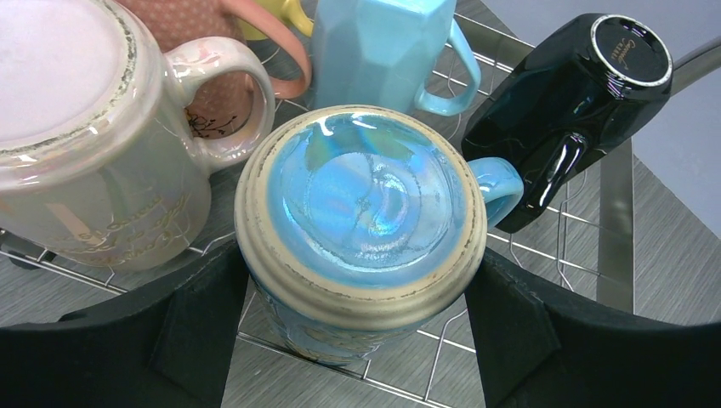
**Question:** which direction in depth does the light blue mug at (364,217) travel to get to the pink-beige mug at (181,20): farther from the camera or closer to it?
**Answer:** Farther

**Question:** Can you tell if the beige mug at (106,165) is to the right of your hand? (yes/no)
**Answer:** No

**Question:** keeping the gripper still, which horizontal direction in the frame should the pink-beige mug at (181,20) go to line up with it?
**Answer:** Right

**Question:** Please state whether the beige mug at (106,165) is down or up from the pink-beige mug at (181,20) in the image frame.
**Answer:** Down

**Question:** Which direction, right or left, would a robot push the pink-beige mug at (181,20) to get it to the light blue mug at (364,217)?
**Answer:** Right

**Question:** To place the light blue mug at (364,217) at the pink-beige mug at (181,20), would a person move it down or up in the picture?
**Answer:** Up

